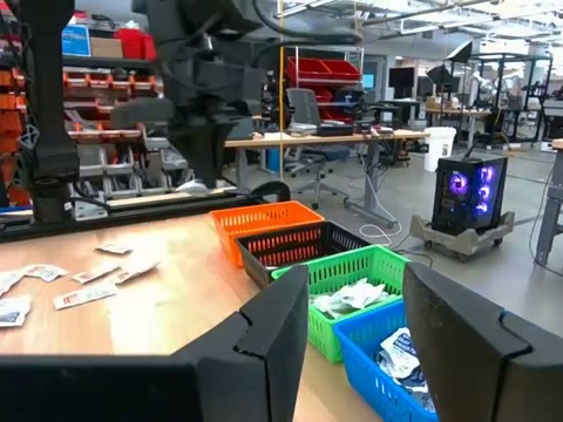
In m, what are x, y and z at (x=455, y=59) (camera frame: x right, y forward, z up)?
(2.260, 4.720, 1.971)

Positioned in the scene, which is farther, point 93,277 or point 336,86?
point 336,86

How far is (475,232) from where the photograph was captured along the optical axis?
90.53 inches

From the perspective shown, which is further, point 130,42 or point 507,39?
point 507,39

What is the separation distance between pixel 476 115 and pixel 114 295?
5300 millimetres

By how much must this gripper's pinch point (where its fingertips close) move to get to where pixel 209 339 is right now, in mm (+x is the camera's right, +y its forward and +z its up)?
(-33, -43, -2)

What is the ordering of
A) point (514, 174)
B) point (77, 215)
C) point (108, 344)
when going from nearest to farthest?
point (108, 344) < point (77, 215) < point (514, 174)

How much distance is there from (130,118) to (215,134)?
9.3 centimetres

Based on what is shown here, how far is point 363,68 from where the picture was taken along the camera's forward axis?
16.613ft

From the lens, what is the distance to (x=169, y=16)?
1.296 ft

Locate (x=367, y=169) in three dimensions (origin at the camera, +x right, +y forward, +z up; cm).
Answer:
(72.7, 313.5, 34.8)

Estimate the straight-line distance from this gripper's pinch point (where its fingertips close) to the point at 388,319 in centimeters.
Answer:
25.4

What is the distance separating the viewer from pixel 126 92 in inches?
83.78

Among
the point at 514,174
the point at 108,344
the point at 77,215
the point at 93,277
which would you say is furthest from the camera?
the point at 514,174

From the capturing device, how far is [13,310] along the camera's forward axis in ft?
1.463

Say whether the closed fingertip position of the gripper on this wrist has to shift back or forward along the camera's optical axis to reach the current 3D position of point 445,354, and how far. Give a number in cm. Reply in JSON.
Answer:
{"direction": "back", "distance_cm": 3.2}

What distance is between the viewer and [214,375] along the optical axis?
0.124 feet

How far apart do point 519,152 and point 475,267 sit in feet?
12.196

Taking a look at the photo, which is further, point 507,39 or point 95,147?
point 507,39

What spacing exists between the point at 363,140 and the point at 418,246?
33.62 inches

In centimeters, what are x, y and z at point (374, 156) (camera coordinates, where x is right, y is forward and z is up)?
(77.5, 308.5, 45.0)

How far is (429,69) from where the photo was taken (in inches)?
193.21

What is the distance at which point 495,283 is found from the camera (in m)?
2.100

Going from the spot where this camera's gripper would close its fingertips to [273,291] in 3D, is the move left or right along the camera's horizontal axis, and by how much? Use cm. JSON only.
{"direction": "left", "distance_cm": 2.3}

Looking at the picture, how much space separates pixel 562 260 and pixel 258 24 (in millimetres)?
2758

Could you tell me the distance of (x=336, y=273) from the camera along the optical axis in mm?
446

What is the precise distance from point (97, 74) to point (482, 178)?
7.561ft
